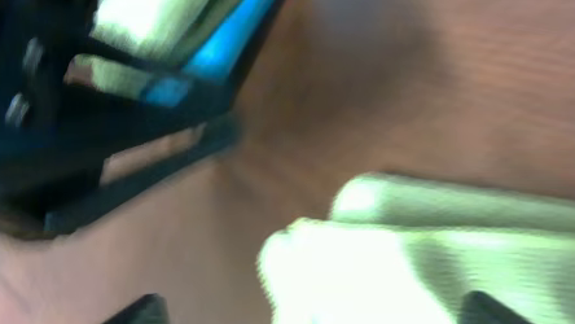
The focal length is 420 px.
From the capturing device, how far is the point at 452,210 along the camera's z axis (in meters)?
0.188

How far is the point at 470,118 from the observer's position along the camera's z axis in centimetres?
19.8

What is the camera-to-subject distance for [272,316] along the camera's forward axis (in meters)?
0.226

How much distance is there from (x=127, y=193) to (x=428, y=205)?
13.1 centimetres

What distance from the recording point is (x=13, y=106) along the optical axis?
13.2 centimetres

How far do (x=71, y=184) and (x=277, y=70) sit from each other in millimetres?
169

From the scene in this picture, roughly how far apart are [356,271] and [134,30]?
238 mm

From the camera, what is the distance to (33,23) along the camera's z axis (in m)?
0.142

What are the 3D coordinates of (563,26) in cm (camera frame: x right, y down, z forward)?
(12.7, -6.2, 18.6)

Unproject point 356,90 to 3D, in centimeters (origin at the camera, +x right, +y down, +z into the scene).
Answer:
(4.1, -4.2, 24.5)

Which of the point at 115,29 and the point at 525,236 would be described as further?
the point at 115,29

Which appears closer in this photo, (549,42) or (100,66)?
(100,66)

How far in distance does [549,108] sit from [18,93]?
0.667 ft

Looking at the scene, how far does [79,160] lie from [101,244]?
243 mm

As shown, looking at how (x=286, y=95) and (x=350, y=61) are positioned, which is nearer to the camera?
(x=350, y=61)

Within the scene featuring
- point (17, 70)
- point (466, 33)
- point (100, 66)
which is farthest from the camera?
point (466, 33)

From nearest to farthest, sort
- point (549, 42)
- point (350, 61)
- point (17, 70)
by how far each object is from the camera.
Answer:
point (17, 70)
point (549, 42)
point (350, 61)

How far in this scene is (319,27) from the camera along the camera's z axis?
0.282 meters

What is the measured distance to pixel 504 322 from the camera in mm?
74

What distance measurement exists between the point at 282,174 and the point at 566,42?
0.525 ft

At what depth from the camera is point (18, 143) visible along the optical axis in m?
0.124

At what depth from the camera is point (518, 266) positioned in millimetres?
163

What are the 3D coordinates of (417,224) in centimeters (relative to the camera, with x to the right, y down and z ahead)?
(6.1, 3.0, 19.4)
